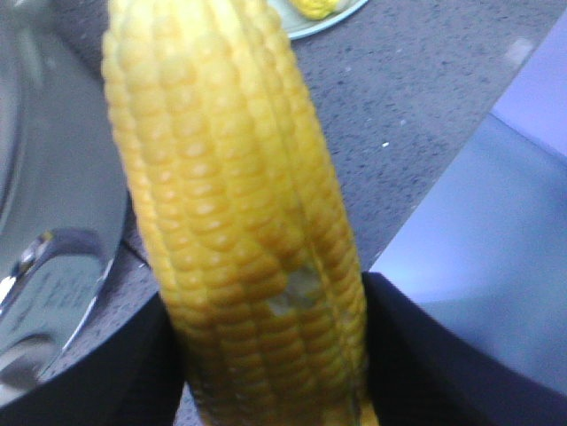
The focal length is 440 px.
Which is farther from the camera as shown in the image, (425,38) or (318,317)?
(425,38)

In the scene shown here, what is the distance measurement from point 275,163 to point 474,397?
0.049m

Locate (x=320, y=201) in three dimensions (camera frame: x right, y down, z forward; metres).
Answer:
(0.009, 0.002, 0.088)

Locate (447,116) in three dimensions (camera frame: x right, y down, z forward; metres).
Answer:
(0.123, -0.054, 0.309)

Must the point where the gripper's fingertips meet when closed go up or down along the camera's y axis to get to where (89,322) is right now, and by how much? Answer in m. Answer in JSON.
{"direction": "down", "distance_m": 0.053}

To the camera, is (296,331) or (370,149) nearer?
(296,331)

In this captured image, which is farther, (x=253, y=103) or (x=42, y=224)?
(x=42, y=224)

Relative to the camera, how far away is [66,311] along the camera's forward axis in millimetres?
227

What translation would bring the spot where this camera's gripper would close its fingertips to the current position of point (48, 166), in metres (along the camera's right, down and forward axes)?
(-0.088, -0.041, 0.051)

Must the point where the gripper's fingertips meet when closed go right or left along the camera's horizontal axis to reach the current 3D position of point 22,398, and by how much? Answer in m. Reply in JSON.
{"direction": "left", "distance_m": 0.039}

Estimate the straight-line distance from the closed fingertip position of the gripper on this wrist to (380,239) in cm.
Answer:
18.2

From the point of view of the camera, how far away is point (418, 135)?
1.002 ft

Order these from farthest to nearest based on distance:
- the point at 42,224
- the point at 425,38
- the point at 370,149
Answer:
the point at 425,38 > the point at 370,149 > the point at 42,224

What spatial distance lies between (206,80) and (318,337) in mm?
55

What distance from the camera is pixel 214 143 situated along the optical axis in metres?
0.080

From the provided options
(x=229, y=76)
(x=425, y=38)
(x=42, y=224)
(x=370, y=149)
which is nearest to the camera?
(x=229, y=76)

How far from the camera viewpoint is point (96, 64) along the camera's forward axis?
1.052ft

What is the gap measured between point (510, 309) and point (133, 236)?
93.3 cm

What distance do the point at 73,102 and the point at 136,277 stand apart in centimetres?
13.4

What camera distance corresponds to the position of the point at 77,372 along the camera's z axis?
7.4 centimetres

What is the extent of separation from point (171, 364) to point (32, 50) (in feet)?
0.457

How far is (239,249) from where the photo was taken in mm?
84

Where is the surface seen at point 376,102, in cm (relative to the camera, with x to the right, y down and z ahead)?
(7.3, -6.5, 31.1)

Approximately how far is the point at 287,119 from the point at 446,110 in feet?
0.853

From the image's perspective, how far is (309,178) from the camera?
8.7cm

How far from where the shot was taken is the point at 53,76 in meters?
0.184

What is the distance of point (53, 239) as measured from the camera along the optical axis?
0.623 ft
